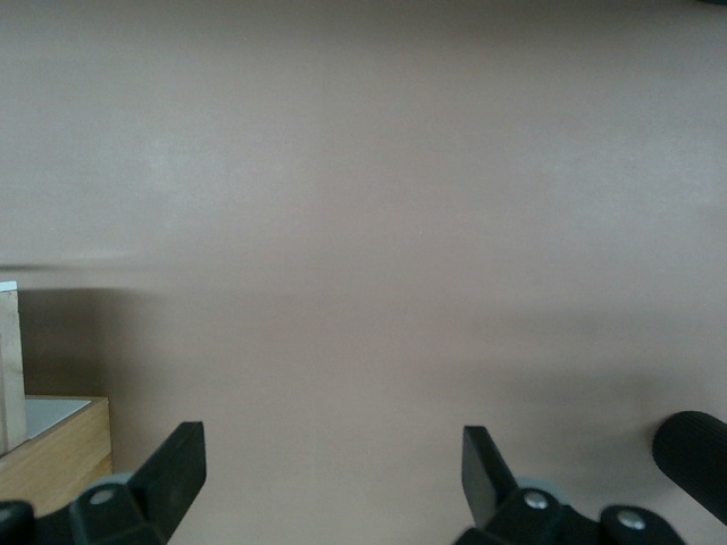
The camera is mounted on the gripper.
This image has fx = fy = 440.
### What is the depth value of the spot at pixel (232,376)? Answer in millimetres.
about 551mm

### So how far away from us is the spot at pixel (392,385) in this picture? Answer in millimetres.
about 548mm

### How far away does the spot at pixel (161,506) sit from the point where this was shot? Answer in millimetres.
about 118mm

### Estimate the distance between the camera and the spot at pixel (243,239). Answer in millimetres.
about 532mm

### What distance separates the spot at pixel (582,474) from the spot at pixel (619,410)? Answer in millimetres.
about 95mm

### camera to the spot at pixel (582,474) distance pls
Answer in millimetres.
about 557mm

### For this image, determine the depth of the spot at pixel (374,211). Answer in millimetres.
about 526mm

### How far off is the spot at pixel (619,410) from whoever took this picture? Answer in millimetres.
about 547mm

